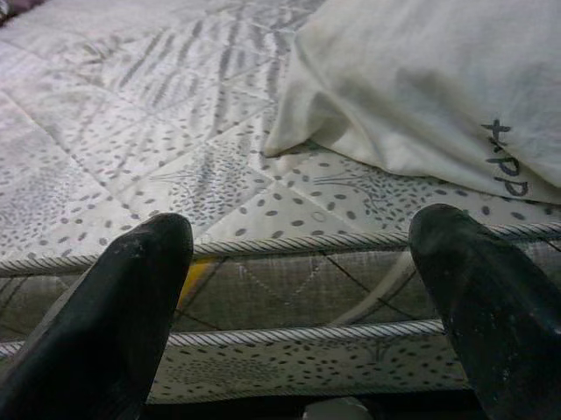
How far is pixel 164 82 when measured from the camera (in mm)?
484

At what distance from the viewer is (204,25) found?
0.656 meters

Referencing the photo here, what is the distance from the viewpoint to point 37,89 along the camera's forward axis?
529 mm

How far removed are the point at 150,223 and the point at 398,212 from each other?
0.210 m

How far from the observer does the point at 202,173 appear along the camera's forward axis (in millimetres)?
320

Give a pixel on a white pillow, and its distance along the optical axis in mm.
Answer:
(429, 97), 238 mm

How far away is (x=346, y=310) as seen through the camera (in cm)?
26.0

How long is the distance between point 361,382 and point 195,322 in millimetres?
185

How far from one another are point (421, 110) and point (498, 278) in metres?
0.207

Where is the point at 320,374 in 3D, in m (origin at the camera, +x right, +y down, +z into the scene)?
(0.036, 0.155, 0.334)

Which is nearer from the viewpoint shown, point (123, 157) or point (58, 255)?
point (58, 255)

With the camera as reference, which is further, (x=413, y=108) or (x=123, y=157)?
(x=123, y=157)

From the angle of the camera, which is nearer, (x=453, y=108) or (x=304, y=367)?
(x=453, y=108)

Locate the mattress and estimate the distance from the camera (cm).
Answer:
[131,176], 33.3 cm

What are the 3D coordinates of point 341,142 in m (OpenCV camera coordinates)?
(0.052, -0.060, 0.314)

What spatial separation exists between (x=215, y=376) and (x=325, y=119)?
0.832 feet

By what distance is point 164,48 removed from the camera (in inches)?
23.20

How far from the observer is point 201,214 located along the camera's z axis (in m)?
0.282

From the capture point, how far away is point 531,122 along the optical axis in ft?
0.687
